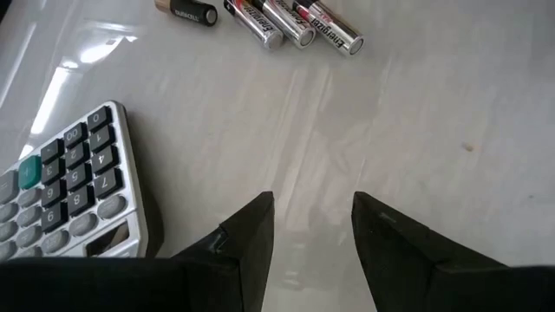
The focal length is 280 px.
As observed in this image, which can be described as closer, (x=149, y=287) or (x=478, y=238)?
(x=149, y=287)

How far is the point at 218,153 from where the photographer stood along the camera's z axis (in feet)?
0.56

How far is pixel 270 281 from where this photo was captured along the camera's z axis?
0.15 meters

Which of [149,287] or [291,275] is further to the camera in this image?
[291,275]

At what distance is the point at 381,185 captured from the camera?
0.14 m

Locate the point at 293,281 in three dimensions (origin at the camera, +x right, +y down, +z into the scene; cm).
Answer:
(0.7, 6.3, 14.5)

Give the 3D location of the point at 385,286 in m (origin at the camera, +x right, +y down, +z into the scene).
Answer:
(0.029, 0.035, 0.077)

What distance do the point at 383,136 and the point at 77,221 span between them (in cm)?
17.9

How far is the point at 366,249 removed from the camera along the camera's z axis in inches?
3.51

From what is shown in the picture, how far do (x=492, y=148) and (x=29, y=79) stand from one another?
0.34 m

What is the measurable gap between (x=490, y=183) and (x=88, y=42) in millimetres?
295

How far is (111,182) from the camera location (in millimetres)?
162

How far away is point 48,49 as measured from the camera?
0.794 feet

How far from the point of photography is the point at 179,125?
185 mm

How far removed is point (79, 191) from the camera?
0.17 m

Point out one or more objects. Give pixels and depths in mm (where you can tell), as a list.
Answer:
- calculator [74,195]: 169 mm
- darker copper-ended battery [186,11]
- white table [434,130]: 141 mm

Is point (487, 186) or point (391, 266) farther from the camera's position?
point (487, 186)

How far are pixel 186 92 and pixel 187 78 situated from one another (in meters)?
0.01
